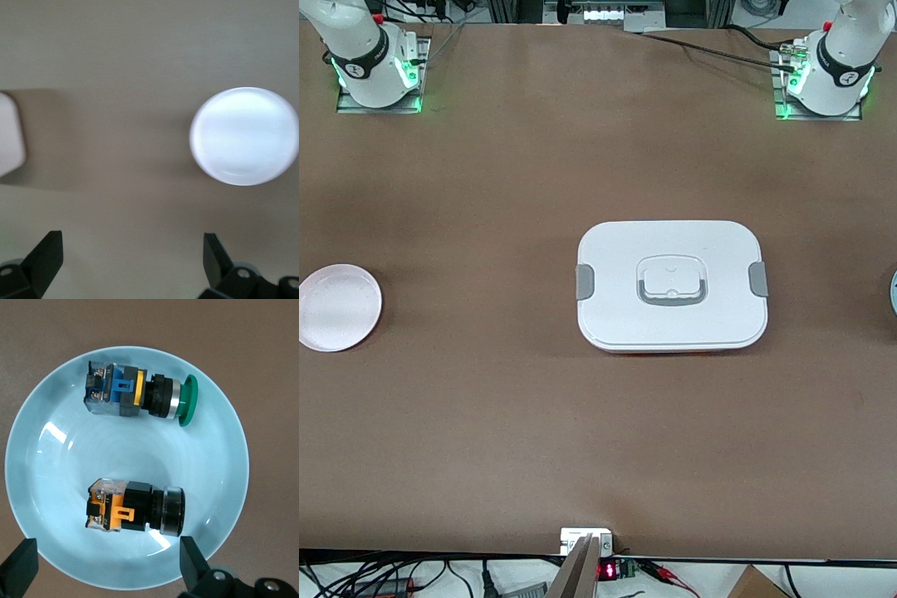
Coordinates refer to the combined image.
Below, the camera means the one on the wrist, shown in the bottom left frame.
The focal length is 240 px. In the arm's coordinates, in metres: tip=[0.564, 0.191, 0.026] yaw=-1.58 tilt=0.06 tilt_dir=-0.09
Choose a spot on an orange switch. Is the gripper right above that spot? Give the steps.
Orange switch: at (133, 508)
Spot straight below the gripper: (112, 524)
Error right in the picture ≈ 0.017 m
Error up in the picture ≈ 0.023 m
Picture right, in the arm's axes = (cos(yaw), sin(yaw)) = (cos(-1.58), sin(-1.58)) = (-0.009, -1.000)
Picture up, in the arm's axes = (-sin(yaw), cos(yaw)) = (1.000, -0.009)
Move = error right * picture right + error up * picture up = 0.017 * (-0.009, -1.000) + 0.023 * (1.000, -0.009) = (0.023, -0.017) m
New position = tip + move = (0.564, 0.191) + (0.023, -0.017) = (0.587, 0.174) m
Distance to move = sqrt(0.023^2 + (-0.017)^2) = 0.029 m
Lined up (within 0.02 m)? 0.029 >= 0.02, so no
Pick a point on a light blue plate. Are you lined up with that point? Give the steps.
Light blue plate: at (54, 486)
Spot straight below the gripper: (112, 524)
Error right in the picture ≈ -0.046 m
Error up in the picture ≈ 0.034 m
Picture right, in the arm's axes = (cos(yaw), sin(yaw)) = (cos(-1.58), sin(-1.58)) = (-0.009, -1.000)
Picture up, in the arm's axes = (-sin(yaw), cos(yaw)) = (1.000, -0.009)
Move = error right * picture right + error up * picture up = -0.046 * (-0.009, -1.000) + 0.034 * (1.000, -0.009) = (0.034, 0.046) m
New position = tip + move = (0.564, 0.191) + (0.034, 0.046) = (0.598, 0.237) m
Distance to move = sqrt(0.034^2 + 0.046^2) = 0.057 m
Lined up (within 0.02 m)? 0.057 >= 0.02, so no
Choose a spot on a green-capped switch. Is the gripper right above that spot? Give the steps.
Green-capped switch: at (139, 397)
Spot straight below the gripper: (112, 524)
Error right in the picture ≈ 0.022 m
Error up in the picture ≈ 0.098 m
Picture right, in the arm's axes = (cos(yaw), sin(yaw)) = (cos(-1.58), sin(-1.58)) = (-0.009, -1.000)
Picture up, in the arm's axes = (-sin(yaw), cos(yaw)) = (1.000, -0.009)
Move = error right * picture right + error up * picture up = 0.022 * (-0.009, -1.000) + 0.098 * (1.000, -0.009) = (0.098, -0.023) m
New position = tip + move = (0.564, 0.191) + (0.098, -0.023) = (0.662, 0.168) m
Distance to move = sqrt(0.098^2 + (-0.023)^2) = 0.101 m
Lined up (within 0.02 m)? 0.101 >= 0.02, so no
